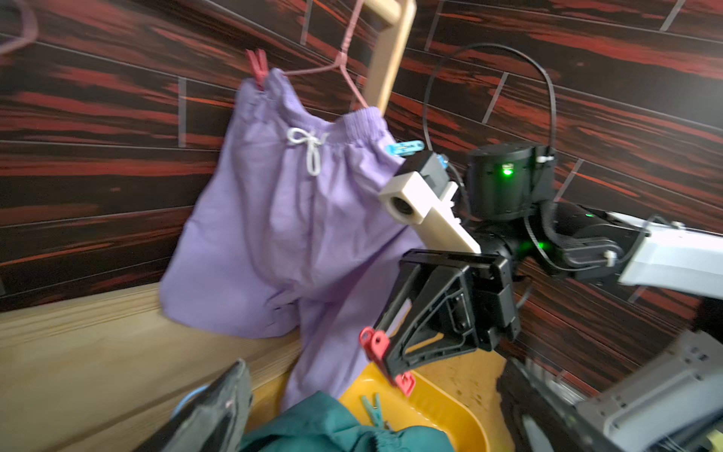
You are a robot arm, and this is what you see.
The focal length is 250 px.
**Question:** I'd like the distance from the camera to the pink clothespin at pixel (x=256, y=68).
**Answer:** around 40.8 cm

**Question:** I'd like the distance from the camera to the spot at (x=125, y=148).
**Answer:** around 39.2 cm

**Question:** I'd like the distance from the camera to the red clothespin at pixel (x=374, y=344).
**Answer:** around 16.5 cm

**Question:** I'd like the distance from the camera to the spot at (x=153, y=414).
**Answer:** around 33.4 cm

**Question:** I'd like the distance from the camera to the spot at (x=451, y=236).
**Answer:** around 20.2 cm

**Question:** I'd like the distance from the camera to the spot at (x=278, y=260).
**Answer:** around 43.1 cm

